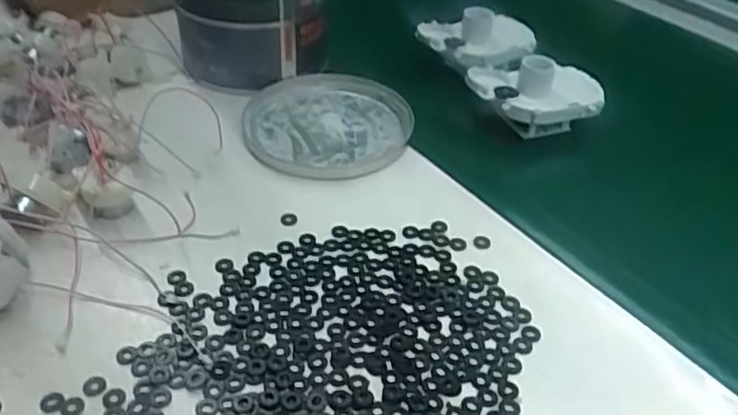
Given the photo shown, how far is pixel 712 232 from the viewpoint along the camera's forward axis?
84.6 centimetres

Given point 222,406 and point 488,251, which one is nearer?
point 222,406

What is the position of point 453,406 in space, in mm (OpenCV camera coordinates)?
(42, 99, 319)

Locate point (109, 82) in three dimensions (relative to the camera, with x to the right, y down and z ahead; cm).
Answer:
(-20.0, -9.6, 49.2)

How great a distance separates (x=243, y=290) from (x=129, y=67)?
0.835ft

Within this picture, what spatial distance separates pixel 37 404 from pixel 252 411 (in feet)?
0.340

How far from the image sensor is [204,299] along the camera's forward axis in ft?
1.188

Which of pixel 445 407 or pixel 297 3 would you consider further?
pixel 297 3

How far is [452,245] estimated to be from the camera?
405 millimetres

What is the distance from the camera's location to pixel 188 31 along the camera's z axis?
524mm

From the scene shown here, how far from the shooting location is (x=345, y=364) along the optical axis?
13.13 inches

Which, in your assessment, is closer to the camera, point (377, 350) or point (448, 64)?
point (377, 350)

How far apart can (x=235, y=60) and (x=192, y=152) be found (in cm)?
10.1

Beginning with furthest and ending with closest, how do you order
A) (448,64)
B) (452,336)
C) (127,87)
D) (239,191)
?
(448,64), (127,87), (239,191), (452,336)

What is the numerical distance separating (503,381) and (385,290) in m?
0.086

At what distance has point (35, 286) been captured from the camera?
0.355m

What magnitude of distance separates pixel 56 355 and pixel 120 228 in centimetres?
9.8

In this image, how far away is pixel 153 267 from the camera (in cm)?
37.6

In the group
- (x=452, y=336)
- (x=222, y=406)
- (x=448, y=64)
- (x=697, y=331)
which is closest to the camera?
(x=222, y=406)

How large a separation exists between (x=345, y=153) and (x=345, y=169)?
24 mm

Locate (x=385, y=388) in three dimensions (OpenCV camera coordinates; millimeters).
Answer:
(8, 92, 323)

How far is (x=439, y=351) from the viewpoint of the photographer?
346 millimetres

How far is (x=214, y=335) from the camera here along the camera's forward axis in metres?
0.345
